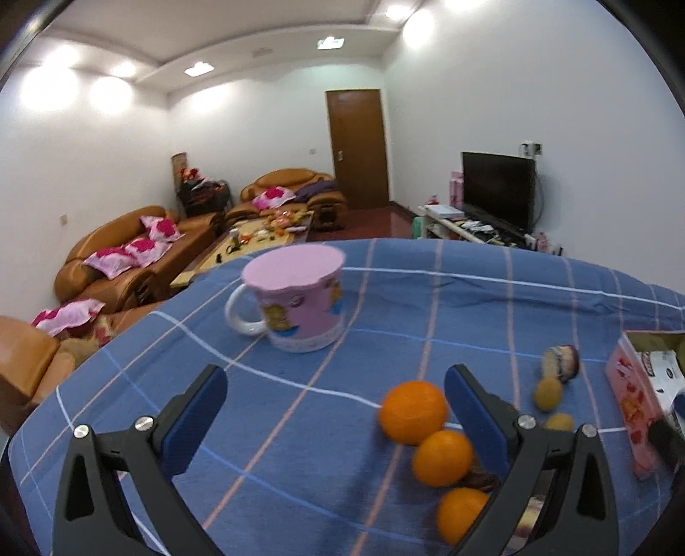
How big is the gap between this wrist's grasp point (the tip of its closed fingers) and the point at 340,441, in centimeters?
7.7

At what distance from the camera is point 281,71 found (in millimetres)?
2985

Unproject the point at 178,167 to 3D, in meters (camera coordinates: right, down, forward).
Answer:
(-2.585, -2.082, 3.417)

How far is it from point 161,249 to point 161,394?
2.388 m

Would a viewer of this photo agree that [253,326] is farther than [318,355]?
Yes

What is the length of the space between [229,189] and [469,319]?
4324mm

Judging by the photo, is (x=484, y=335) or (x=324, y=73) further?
(x=324, y=73)

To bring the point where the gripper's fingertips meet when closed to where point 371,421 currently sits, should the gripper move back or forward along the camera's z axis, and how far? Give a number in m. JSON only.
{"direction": "forward", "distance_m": 0.045}

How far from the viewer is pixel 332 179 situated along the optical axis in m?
3.387

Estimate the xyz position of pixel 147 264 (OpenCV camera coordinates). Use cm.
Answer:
(-158.4, -23.7, 179.3)

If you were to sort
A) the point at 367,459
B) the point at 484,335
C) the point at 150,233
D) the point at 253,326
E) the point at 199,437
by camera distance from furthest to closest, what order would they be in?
the point at 150,233 → the point at 253,326 → the point at 484,335 → the point at 367,459 → the point at 199,437

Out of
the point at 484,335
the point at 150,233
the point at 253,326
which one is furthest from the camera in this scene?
the point at 150,233

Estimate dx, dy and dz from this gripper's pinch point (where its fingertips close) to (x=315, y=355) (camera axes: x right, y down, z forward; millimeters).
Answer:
(-19, 27, 121)

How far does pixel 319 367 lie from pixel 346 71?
461.1 centimetres

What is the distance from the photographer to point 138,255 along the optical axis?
1747 mm

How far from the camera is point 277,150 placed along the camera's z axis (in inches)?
142.18

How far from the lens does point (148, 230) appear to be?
228.4cm

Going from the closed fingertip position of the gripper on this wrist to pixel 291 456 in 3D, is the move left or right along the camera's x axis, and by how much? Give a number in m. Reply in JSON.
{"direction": "left", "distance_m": 0.029}

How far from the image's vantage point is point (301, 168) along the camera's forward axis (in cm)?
363.9

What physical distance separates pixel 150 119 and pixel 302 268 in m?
4.510

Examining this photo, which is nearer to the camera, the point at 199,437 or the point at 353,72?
the point at 199,437

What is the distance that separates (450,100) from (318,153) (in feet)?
7.766

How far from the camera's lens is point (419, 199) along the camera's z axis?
10.264 feet

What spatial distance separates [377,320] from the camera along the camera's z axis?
11.33 inches

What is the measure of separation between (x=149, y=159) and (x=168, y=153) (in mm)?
570

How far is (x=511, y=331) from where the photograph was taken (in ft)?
0.759

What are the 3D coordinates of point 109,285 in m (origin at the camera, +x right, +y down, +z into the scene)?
(-1.585, -0.050, 1.341)
